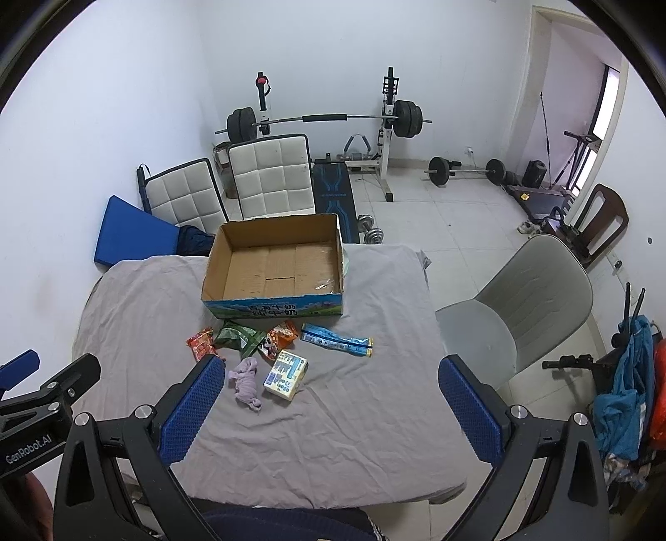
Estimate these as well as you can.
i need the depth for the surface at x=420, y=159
2.33 meters.
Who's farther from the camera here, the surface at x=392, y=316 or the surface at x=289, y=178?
The surface at x=289, y=178.
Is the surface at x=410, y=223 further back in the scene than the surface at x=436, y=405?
Yes.
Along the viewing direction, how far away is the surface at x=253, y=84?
1.57 meters.
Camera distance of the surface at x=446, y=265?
1.66 meters.
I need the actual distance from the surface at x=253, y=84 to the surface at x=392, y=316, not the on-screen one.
2.11 meters.
